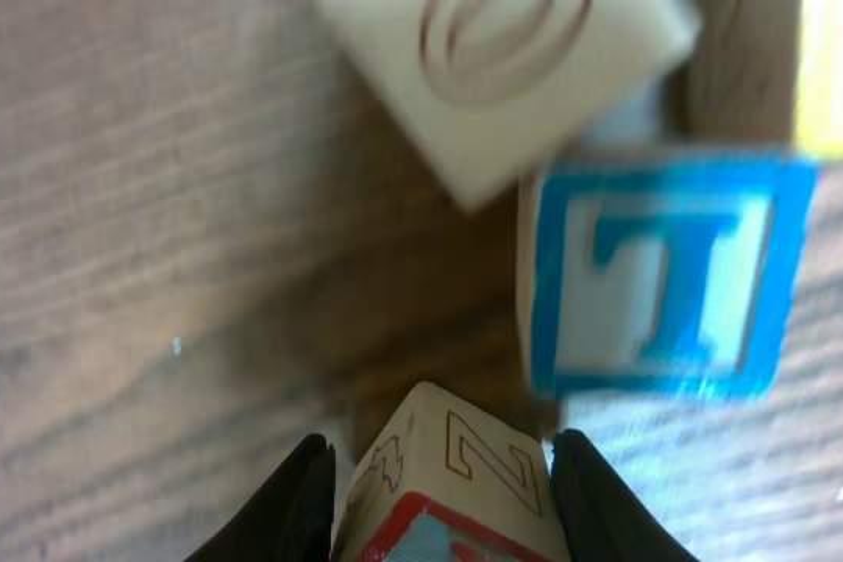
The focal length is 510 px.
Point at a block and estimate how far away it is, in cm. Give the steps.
Location: (661, 236)
Opposite edges: (665, 392), (667, 154)
Apparent span = sqrt((667 - 665)^2 + (392 - 154)^2) = 238 px
Real span: about 2.9 cm
Depth = focal length * real span / apparent span = 510 * 2.9 / 238 = 6.2 cm
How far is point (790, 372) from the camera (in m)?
0.09
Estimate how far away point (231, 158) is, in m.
0.09
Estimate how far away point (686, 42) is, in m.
0.05
